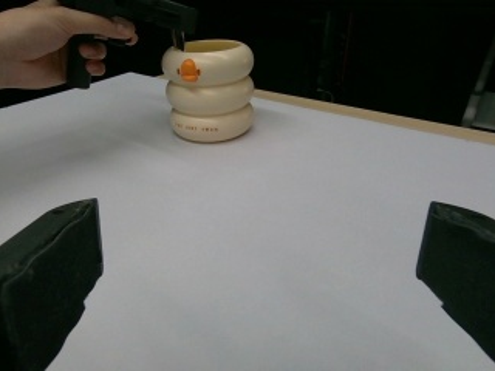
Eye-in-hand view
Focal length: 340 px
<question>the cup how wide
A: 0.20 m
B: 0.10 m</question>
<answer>B</answer>
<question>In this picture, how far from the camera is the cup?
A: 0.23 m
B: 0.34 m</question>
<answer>B</answer>
